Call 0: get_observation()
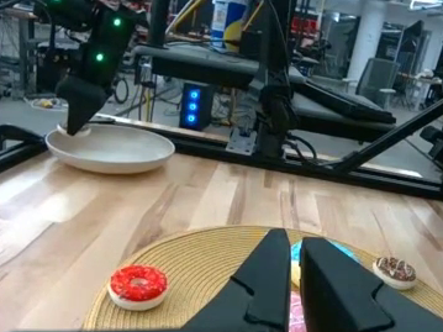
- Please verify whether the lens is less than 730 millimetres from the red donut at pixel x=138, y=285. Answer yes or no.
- Yes.
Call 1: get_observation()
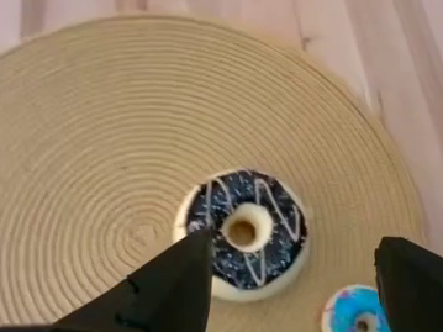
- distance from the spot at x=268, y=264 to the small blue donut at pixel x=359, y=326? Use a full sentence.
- The actual distance between the spot at x=268, y=264 and the small blue donut at pixel x=359, y=326 is close to 69 millimetres.
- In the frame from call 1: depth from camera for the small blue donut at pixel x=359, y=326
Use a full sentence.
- The distance from the camera to the small blue donut at pixel x=359, y=326 comes out to 232 millimetres.
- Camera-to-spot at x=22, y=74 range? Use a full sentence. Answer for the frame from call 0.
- The spot at x=22, y=74 has a depth from the camera of 3786 millimetres.
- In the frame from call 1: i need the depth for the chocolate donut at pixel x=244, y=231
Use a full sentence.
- The chocolate donut at pixel x=244, y=231 is at a depth of 247 millimetres.
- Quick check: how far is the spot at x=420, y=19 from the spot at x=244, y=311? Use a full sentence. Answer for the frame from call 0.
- The straight-line distance between the spot at x=420, y=19 and the spot at x=244, y=311 is 4612 millimetres.
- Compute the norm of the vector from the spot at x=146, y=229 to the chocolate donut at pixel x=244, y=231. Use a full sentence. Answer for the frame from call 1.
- The distance separating the spot at x=146, y=229 and the chocolate donut at pixel x=244, y=231 is roughly 65 millimetres.
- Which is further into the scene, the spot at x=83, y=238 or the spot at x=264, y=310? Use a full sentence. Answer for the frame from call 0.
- Of the spot at x=83, y=238 and the spot at x=264, y=310, the camera is farther from the spot at x=83, y=238.
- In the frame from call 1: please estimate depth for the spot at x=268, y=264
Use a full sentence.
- Seen from the camera, the spot at x=268, y=264 lies at a depth of 228 millimetres.
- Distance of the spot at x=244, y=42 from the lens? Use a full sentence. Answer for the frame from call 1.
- The spot at x=244, y=42 sits 319 millimetres from the camera.
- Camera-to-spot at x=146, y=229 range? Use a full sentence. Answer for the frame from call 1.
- The camera sees the spot at x=146, y=229 at a depth of 266 millimetres.
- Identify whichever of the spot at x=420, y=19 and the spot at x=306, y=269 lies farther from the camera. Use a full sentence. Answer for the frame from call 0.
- Between the spot at x=420, y=19 and the spot at x=306, y=269, the object deeper in the scene is the spot at x=420, y=19.
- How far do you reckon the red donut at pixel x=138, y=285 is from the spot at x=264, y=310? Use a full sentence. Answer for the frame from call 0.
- The direct distance between the red donut at pixel x=138, y=285 and the spot at x=264, y=310 works out to 296 millimetres.
